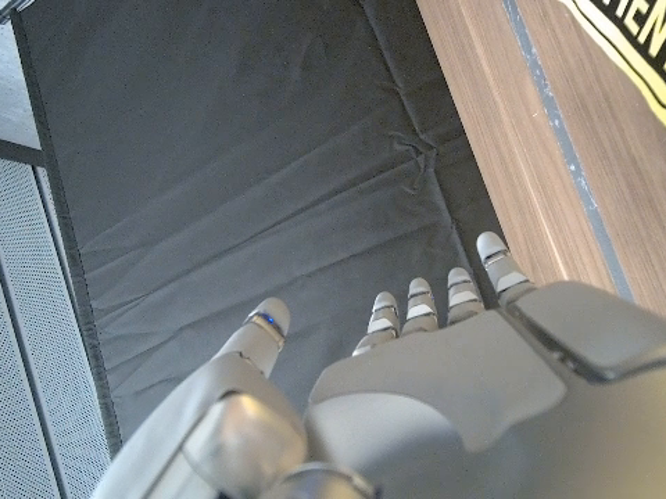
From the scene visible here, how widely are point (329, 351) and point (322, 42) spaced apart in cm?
52.3

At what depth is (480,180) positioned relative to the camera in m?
0.493

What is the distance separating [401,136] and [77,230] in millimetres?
714

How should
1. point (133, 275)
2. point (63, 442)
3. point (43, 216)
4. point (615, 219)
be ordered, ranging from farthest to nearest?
point (43, 216) > point (63, 442) > point (133, 275) > point (615, 219)

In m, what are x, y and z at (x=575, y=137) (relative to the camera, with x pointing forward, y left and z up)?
(0.223, -0.189, 0.080)

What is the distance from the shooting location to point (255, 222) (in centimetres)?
60.5

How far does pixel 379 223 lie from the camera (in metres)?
0.534

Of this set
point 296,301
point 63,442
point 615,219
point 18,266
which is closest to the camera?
point 615,219

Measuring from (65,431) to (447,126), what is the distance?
1.492 metres

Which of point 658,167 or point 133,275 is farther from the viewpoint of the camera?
point 133,275

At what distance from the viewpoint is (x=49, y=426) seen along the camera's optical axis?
3.715ft

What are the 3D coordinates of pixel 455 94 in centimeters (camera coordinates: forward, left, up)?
(48.9, -20.2, 23.1)

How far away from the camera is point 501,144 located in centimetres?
36.9

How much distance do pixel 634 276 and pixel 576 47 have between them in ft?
0.508

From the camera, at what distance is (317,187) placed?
573 millimetres

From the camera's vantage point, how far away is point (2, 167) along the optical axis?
1.404 m

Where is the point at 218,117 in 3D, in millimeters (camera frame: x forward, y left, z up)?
(647, 222, 240)

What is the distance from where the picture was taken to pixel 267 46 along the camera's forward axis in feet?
2.051

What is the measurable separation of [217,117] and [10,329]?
3.729 feet

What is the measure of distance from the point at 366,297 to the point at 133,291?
48.2 cm

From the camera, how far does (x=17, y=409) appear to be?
1.100 meters

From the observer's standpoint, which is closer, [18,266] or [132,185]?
[132,185]

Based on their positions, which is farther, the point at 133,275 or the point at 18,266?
the point at 18,266
